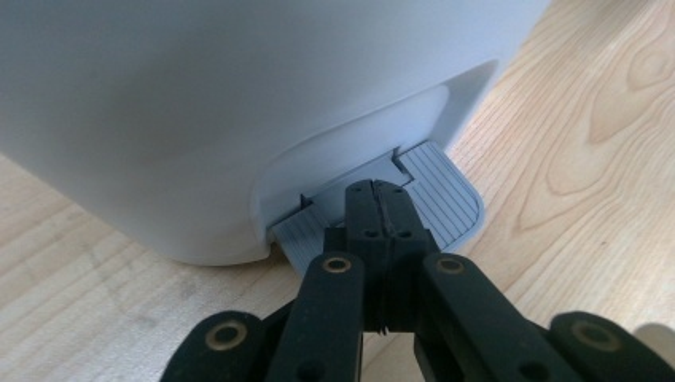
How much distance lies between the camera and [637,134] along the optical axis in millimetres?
179

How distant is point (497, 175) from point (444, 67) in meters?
0.101

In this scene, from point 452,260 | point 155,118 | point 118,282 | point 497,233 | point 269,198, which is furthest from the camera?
point 497,233

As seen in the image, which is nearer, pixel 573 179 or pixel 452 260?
pixel 452 260

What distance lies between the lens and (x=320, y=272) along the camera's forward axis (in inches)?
2.69

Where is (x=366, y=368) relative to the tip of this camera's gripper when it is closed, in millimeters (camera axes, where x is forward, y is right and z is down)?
(4, 0, 53)

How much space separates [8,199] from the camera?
0.137 m

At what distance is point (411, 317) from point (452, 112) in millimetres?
61

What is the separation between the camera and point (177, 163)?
2.41 inches

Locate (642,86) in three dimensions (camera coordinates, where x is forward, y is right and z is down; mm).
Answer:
(198, 176, -60)

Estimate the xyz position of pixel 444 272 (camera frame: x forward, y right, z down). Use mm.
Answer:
(68, 21, 16)

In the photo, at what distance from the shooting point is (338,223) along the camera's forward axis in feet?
0.320

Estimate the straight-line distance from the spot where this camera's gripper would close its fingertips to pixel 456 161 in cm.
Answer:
6.9

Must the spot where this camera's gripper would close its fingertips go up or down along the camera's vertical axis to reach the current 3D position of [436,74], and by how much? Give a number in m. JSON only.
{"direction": "up", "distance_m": 0.033}

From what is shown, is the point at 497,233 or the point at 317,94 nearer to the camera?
the point at 317,94

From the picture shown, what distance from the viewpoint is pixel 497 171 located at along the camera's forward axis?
16.0cm

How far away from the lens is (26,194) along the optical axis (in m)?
0.138

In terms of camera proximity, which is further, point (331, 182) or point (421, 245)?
point (331, 182)

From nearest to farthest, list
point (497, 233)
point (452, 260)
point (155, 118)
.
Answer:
point (155, 118) < point (452, 260) < point (497, 233)

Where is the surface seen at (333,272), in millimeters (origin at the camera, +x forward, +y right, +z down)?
(68, -1, 16)

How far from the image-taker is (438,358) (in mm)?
67

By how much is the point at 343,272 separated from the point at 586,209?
0.463 ft

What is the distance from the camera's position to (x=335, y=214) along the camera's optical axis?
0.323ft

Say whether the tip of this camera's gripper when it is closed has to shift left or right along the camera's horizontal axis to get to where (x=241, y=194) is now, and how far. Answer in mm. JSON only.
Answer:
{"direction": "left", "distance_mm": 31}

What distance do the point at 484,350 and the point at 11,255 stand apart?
6.34 inches

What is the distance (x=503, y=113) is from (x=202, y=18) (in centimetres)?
17.1

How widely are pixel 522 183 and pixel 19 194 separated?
0.703ft
